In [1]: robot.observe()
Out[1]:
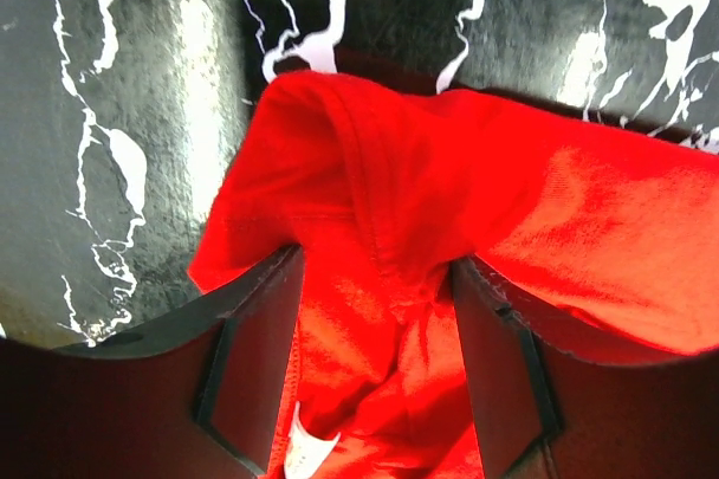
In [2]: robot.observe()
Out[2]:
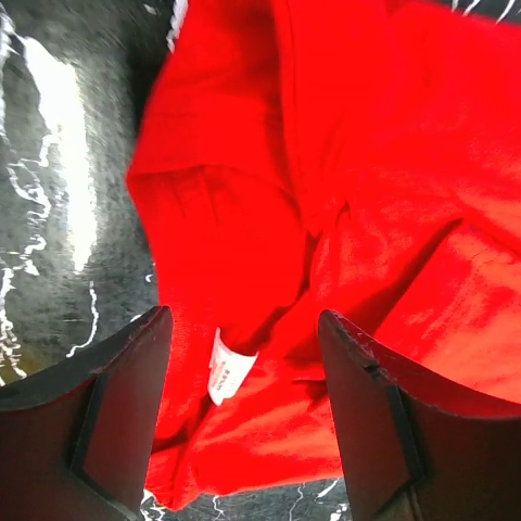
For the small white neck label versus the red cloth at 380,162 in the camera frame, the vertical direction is down.
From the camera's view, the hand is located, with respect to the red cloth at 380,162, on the left.
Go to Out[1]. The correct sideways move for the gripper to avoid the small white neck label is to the right.
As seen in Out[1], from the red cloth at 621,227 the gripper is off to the left.
